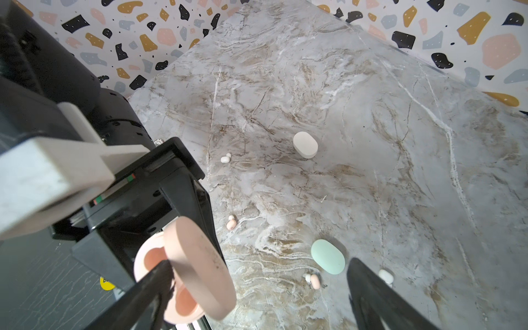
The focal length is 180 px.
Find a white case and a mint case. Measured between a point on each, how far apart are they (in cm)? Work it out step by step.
White case: pixel (305, 144), depth ≈ 40.1 cm
Mint case: pixel (327, 256), depth ≈ 32.1 cm
Gap in the image plane ≈ 19.1 cm
Depth gap = 40.1 - 32.1 = 8.0 cm
Total distance = sqrt(gap in the image plane^2 + depth gap^2) = sqrt(19.1^2 + 8.0^2) = 20.7 cm
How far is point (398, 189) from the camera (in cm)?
36.0
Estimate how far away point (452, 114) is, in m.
0.392
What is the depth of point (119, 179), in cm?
13.1
